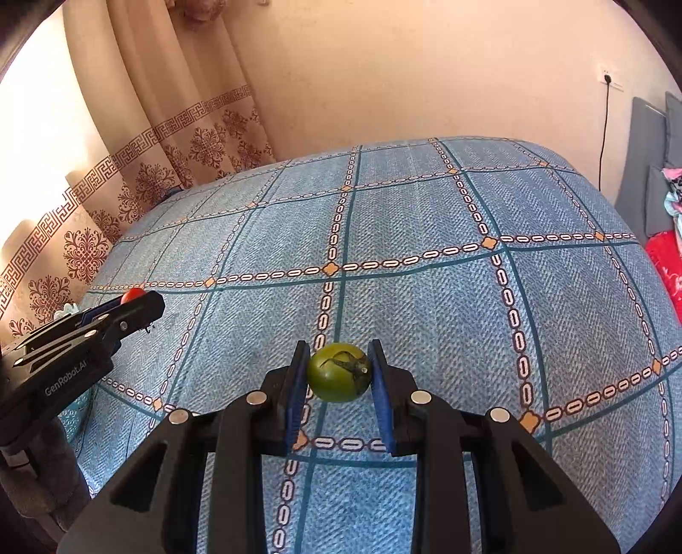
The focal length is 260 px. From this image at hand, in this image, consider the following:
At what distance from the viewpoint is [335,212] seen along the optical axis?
0.254 metres

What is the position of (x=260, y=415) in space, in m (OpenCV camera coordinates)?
(-0.023, 0.041, 0.070)

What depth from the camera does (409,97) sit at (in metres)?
0.743

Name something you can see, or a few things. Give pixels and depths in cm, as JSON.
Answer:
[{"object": "green tomato", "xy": [339, 372], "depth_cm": 9.6}]

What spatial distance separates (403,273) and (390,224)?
0.187 ft

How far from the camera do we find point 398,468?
104mm

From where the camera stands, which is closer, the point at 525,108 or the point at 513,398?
the point at 513,398

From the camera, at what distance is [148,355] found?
0.639 ft

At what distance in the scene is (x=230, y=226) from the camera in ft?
0.965

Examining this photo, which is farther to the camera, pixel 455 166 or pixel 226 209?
pixel 226 209

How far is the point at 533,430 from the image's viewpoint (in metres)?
0.089

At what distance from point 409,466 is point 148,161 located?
2.404 feet

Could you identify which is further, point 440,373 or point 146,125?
point 146,125

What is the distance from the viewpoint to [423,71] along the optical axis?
0.655 meters

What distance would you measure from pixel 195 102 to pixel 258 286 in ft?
2.204

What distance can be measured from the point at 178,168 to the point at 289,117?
20.35 inches

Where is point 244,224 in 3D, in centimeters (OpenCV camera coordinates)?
(-11.0, -6.7, 28.9)

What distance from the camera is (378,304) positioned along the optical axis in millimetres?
175
